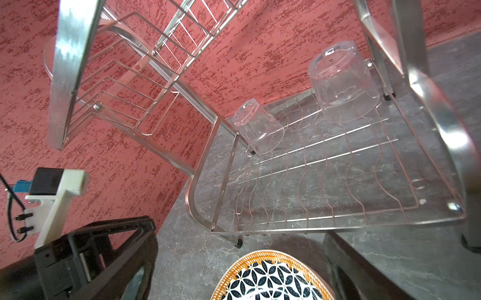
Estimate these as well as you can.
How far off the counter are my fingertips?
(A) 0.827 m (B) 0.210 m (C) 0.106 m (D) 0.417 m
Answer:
B
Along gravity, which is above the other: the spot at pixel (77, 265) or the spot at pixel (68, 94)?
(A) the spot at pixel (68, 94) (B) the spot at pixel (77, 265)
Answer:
A
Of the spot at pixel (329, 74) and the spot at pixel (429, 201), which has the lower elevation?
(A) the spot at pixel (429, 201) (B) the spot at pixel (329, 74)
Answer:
A
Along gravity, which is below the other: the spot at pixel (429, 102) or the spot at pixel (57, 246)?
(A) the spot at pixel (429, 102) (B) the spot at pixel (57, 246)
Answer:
A
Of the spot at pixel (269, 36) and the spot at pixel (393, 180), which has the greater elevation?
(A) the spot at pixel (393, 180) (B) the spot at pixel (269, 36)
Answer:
B
